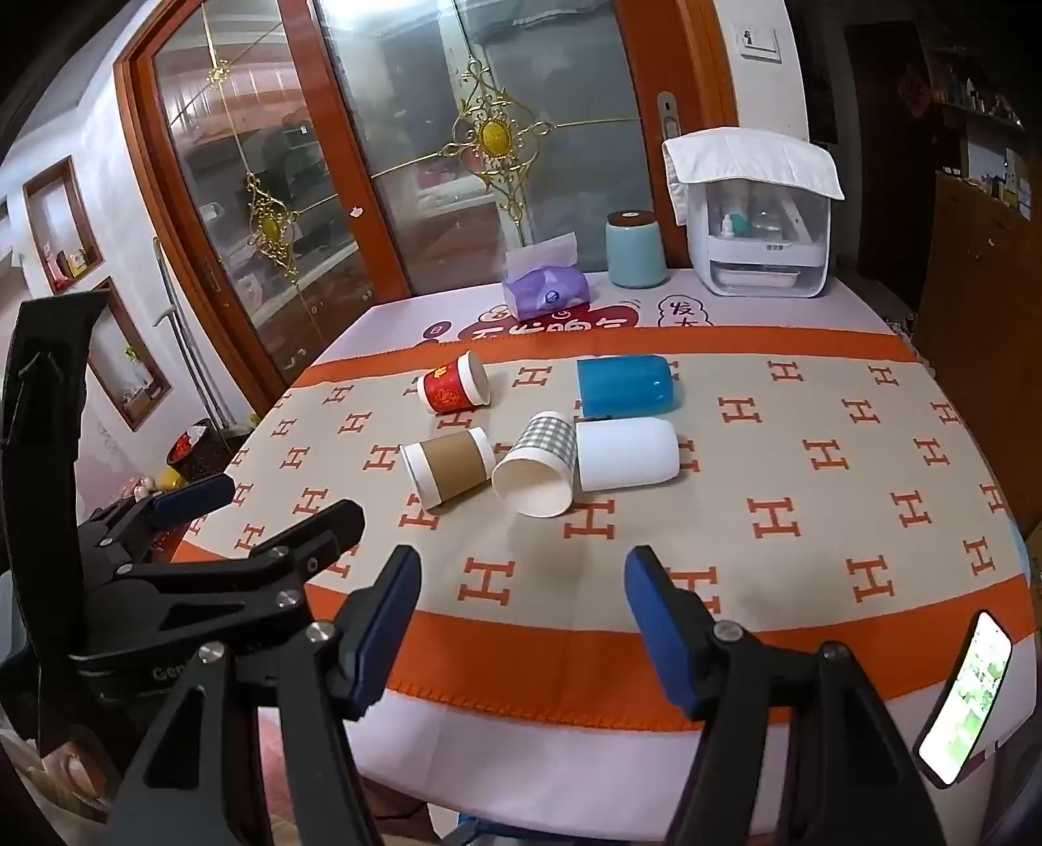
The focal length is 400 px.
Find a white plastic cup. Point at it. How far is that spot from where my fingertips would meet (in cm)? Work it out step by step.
Where the fingertips would meet: at (525, 557), depth ≈ 12.9 cm
White plastic cup: at (631, 450), depth ≈ 33.9 cm
Ahead = object depth − fingertip depth = 33.9 − 12.9 = 21.0 cm
Right of the fingertips ≈ 9.4 cm
Down from the fingertips ≈ -3.4 cm
Total distance = √(ahead² + right² + down²) = √(21.0² + 9.4² + (-3.4)²) = 23.3 cm
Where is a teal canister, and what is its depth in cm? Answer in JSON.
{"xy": [631, 233], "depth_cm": 60.3}
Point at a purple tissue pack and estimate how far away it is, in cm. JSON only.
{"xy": [548, 289], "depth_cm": 63.8}
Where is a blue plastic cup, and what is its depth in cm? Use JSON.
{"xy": [620, 386], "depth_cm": 40.7}
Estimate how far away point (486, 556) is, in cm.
35.2
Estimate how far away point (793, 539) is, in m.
0.284
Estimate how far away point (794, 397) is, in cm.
39.8
